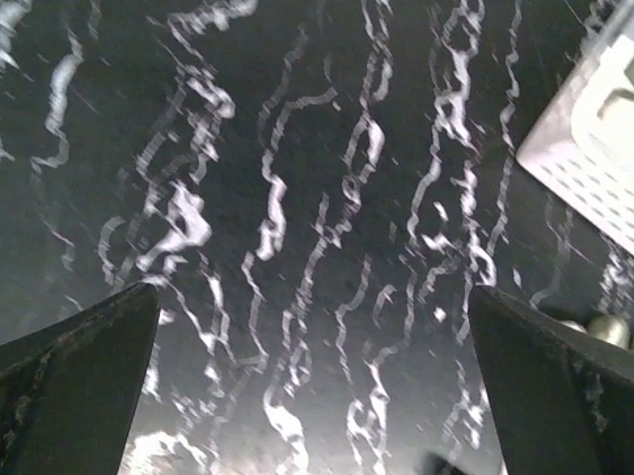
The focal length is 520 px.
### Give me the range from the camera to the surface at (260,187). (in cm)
32.7 cm.

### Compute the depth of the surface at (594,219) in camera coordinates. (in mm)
345 mm.

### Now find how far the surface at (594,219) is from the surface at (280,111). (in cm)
22.1 cm.

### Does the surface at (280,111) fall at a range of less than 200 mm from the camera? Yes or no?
No.

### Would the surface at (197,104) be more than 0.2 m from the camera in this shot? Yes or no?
Yes.

